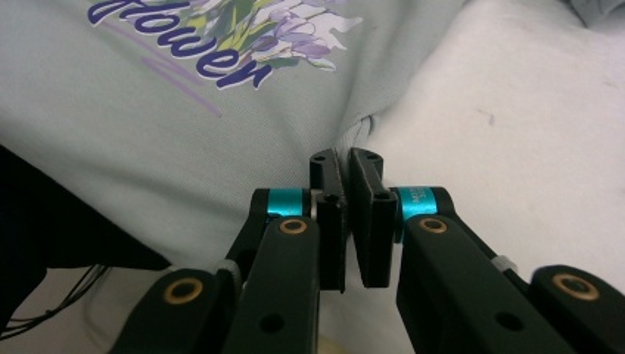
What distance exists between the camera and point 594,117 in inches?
4.93

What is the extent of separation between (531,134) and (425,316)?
9.8cm

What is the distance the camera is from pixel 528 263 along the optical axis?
0.332 feet

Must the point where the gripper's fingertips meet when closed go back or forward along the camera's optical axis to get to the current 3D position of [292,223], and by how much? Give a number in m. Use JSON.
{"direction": "back", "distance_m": 0.040}

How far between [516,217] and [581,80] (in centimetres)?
7.5

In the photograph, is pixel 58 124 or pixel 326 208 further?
pixel 58 124

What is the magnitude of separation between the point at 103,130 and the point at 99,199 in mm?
28

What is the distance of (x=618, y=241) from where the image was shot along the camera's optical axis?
0.102 m

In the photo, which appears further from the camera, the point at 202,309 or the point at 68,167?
the point at 68,167

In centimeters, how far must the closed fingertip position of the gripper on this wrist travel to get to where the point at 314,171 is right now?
2.0

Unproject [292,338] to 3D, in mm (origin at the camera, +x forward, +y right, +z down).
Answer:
(44, -3, 22)

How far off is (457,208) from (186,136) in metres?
0.102

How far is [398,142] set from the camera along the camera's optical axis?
0.412 ft

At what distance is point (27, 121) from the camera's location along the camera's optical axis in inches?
5.42

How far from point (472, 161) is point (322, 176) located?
0.063 meters

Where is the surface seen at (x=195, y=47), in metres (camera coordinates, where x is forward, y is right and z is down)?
(0.155, -0.057, -0.062)

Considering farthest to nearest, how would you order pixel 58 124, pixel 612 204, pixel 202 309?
pixel 58 124 > pixel 612 204 > pixel 202 309

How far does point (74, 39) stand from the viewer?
0.547 feet

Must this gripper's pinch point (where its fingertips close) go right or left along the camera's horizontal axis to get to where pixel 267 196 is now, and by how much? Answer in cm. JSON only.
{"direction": "left", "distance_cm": 2.1}

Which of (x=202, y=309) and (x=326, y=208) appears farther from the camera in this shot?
(x=326, y=208)

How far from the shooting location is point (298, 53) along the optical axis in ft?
0.487

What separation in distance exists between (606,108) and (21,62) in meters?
0.268

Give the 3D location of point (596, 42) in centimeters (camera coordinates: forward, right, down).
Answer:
(14.4, 12.9, -6.1)

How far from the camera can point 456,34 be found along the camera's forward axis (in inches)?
6.00

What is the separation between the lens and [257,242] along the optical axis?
74 mm

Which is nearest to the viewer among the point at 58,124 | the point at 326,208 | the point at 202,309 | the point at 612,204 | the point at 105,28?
the point at 202,309

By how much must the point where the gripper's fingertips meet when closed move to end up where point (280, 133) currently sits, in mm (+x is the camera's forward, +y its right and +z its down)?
(15, -21, -24)
